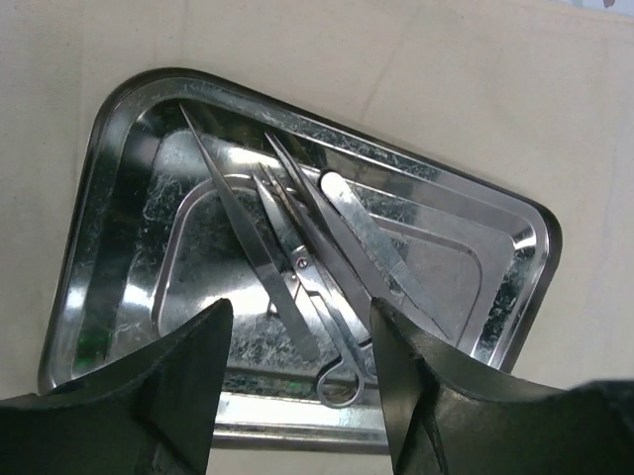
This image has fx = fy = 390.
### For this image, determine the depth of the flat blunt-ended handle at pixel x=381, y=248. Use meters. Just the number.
0.20

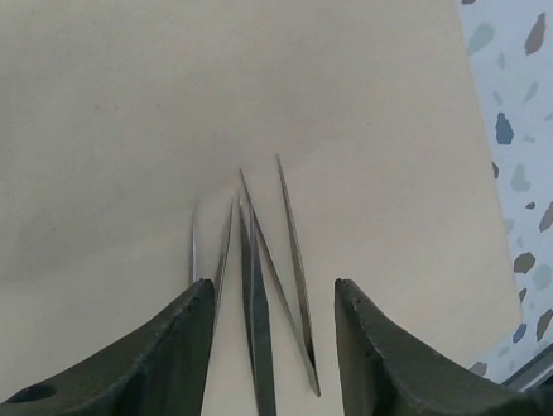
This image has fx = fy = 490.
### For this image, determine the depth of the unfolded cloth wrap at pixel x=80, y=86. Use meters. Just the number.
0.17

